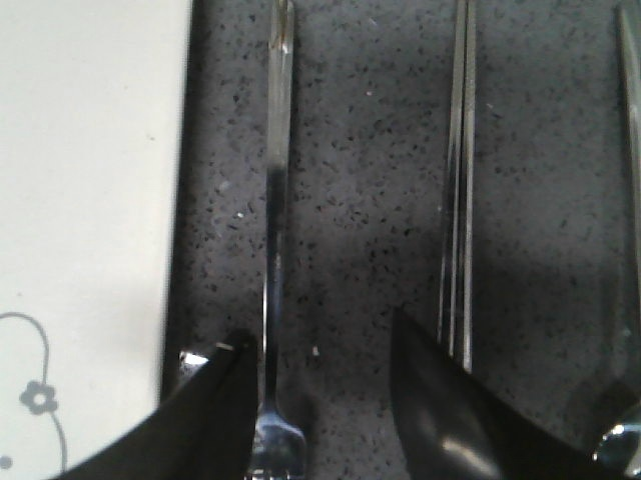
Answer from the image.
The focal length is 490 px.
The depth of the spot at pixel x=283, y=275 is 17.2 cm.
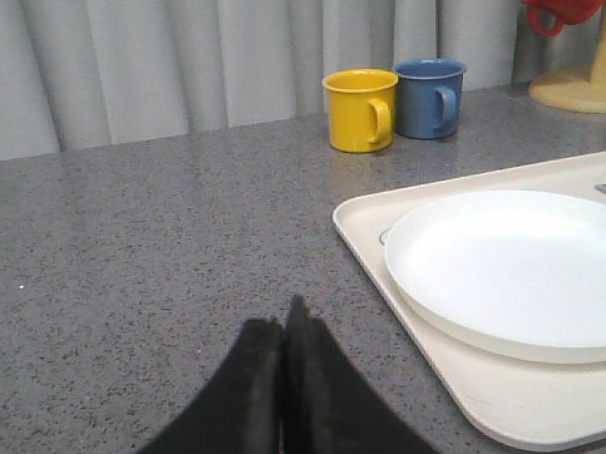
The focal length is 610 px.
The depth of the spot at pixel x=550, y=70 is 82.3 cm.
